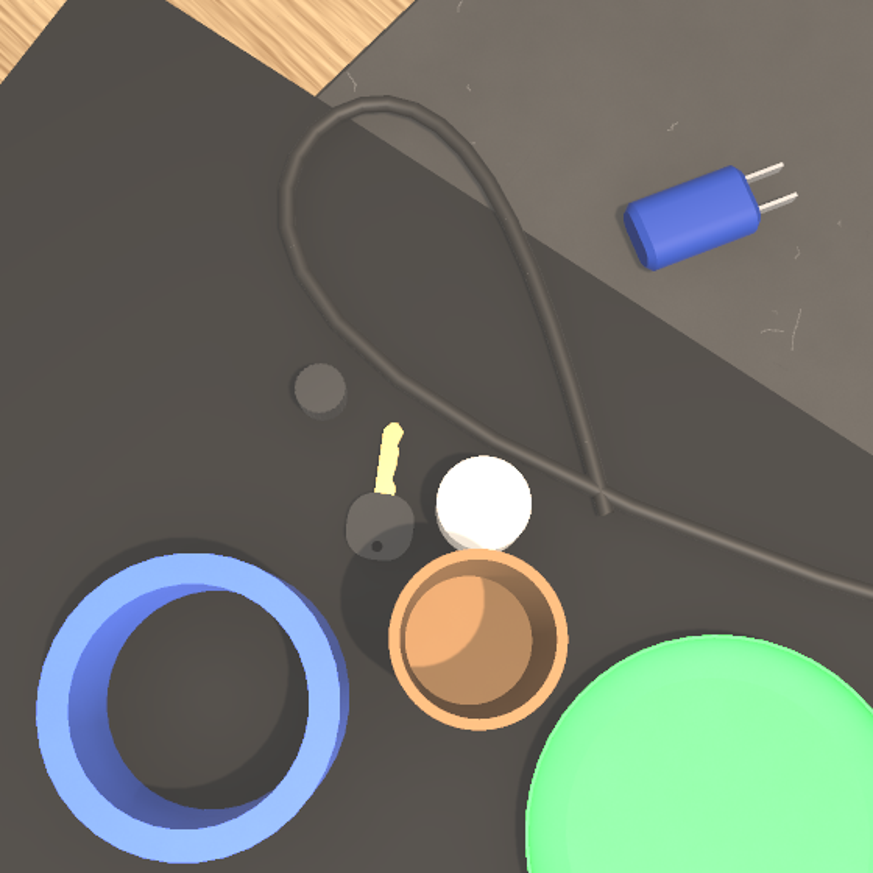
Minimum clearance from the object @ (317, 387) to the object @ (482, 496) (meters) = 0.046
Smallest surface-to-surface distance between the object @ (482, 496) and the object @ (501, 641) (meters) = 0.004
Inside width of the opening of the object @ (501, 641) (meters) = 0.046
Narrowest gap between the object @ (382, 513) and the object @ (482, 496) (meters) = 0.008
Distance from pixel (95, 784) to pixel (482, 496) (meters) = 0.156
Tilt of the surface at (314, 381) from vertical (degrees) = 90
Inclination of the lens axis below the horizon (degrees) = 80
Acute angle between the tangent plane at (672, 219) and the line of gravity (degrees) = 90
